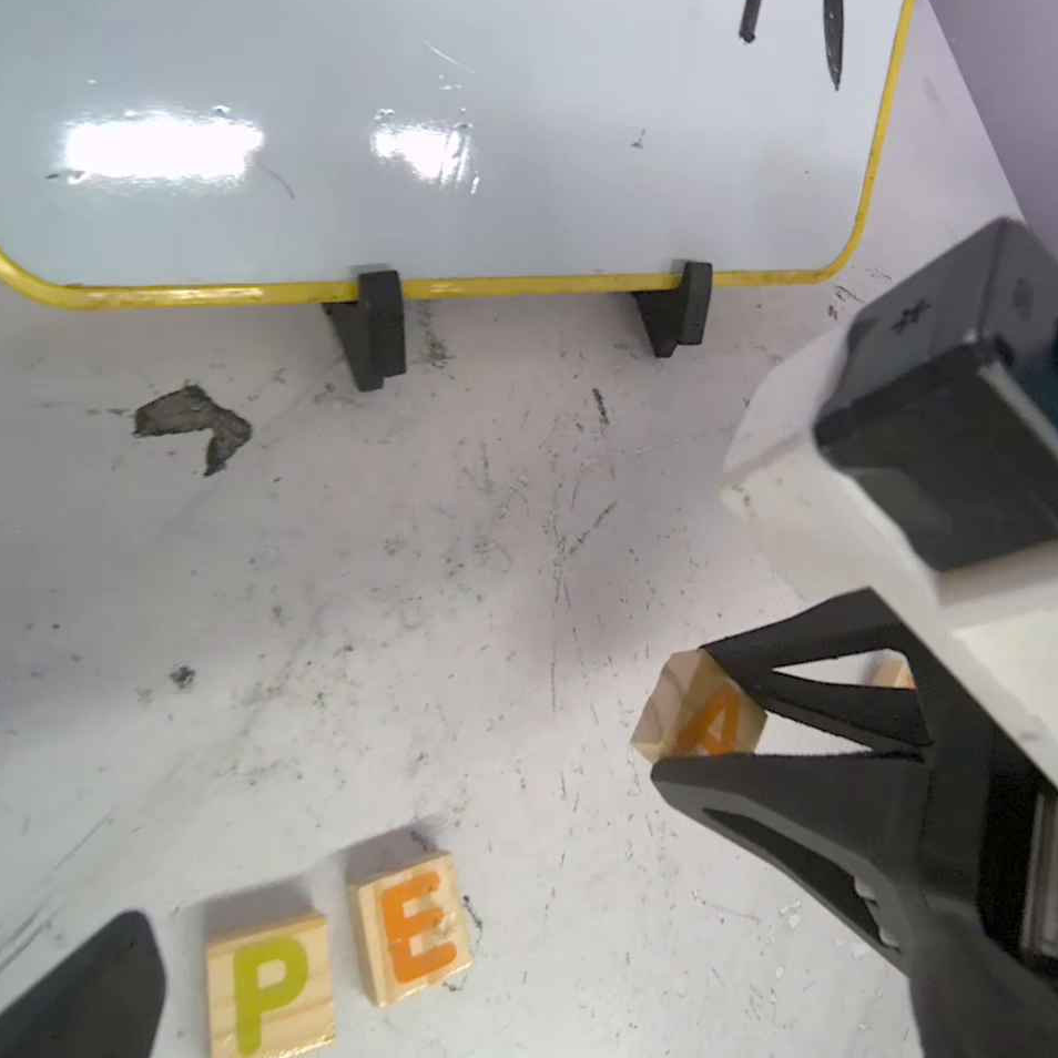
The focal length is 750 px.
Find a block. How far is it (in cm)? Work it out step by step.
Location: (271, 970)
Edge pixels: (209, 1003), (332, 993)
Size in the image = sqrt((332 - 209)**2 + (1003 - 993)**2) = 123 px
Actual size ~ 3.0 cm
Distance = focal length * actual size / size in the image = 750 * 3.0 / 123 = 18.3 cm
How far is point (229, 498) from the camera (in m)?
0.233
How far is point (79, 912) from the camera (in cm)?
18.9
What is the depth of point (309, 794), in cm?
22.1
